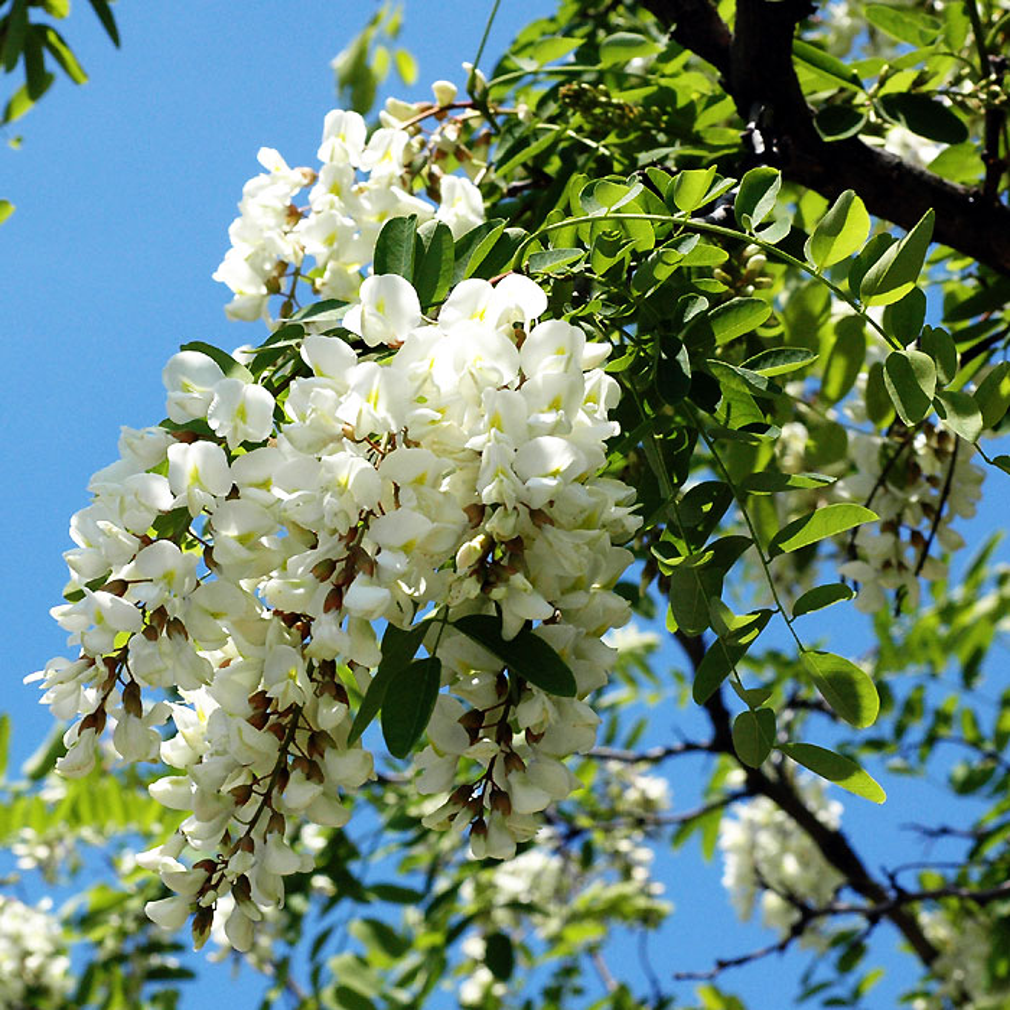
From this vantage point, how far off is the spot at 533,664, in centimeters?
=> About 46.4 cm
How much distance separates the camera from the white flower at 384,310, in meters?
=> About 0.483 m
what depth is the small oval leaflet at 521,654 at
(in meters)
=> About 0.464 m
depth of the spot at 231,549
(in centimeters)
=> About 46.1 cm
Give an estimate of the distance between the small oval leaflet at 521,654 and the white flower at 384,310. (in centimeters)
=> About 9.7 cm
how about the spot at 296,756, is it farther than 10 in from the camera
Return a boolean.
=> True
